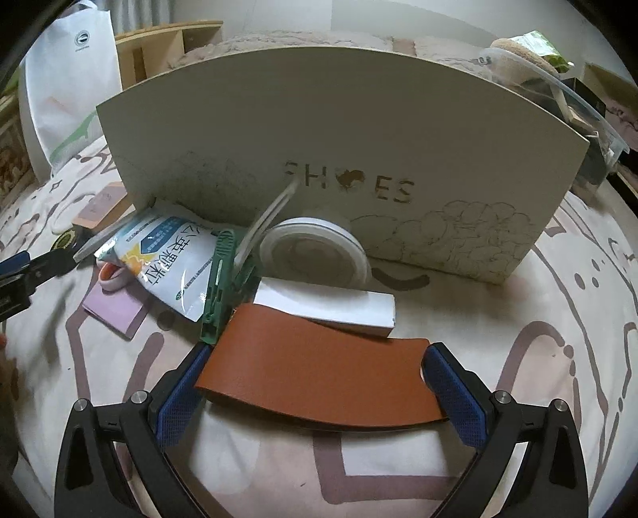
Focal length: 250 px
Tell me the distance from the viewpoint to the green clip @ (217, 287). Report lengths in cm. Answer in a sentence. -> It's about 10.3cm away.
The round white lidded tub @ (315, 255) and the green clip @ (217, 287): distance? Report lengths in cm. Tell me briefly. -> ~4.6cm
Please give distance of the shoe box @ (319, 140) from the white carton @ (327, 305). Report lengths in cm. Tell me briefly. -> Estimated: 7.5cm.
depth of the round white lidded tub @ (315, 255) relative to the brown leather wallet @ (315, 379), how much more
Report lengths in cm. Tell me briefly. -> Around 2.2cm, I think.
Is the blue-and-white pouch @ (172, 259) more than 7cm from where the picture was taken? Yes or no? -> Yes
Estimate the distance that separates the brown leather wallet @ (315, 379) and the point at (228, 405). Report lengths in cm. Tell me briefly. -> Roughly 4.2cm.
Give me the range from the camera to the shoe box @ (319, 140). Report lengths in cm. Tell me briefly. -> Looks like 9.9cm.
